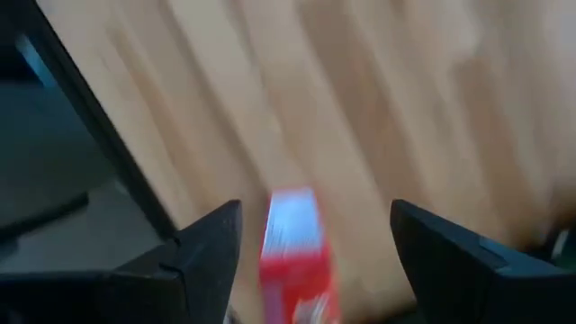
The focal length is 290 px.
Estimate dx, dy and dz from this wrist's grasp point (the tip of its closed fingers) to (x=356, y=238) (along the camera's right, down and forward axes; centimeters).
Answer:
(5.1, 5.5, 17.2)

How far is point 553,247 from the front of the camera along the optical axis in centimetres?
26.8

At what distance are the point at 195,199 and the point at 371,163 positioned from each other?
0.166 meters

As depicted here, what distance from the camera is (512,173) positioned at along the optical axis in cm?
26.7

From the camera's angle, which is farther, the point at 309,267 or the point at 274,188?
the point at 274,188

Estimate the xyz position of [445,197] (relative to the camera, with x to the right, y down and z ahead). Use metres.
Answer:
(0.144, 0.033, 0.272)

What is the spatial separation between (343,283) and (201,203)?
0.161 m

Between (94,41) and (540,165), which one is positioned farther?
(540,165)

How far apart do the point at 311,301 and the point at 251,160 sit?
141mm

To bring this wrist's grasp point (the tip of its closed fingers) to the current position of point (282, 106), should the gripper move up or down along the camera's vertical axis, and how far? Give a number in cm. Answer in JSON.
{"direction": "up", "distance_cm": 6.7}

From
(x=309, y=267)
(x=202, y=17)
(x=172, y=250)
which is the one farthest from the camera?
(x=202, y=17)

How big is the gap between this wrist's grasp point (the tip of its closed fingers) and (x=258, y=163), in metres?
0.163

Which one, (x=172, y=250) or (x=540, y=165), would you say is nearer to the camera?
(x=172, y=250)

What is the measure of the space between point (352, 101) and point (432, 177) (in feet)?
0.339

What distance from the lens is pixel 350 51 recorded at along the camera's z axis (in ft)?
0.806

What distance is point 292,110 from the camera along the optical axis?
256 millimetres

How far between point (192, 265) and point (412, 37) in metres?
0.252

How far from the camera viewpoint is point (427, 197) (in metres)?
0.272

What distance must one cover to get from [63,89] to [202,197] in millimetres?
153

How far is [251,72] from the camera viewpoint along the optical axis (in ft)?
0.817

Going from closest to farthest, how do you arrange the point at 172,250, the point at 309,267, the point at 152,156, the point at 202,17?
the point at 172,250, the point at 309,267, the point at 202,17, the point at 152,156

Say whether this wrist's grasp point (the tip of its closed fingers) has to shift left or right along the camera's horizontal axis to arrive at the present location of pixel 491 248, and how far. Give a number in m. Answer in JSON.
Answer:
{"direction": "right", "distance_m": 0.036}

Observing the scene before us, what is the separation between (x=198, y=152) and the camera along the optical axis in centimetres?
26.3

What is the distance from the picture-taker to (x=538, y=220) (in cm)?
27.7

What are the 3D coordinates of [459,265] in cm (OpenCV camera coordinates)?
(4.0, 2.5, 6.9)

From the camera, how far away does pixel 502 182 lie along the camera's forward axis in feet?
0.883

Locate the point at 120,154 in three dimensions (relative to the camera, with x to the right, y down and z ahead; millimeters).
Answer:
(-156, -7, 263)
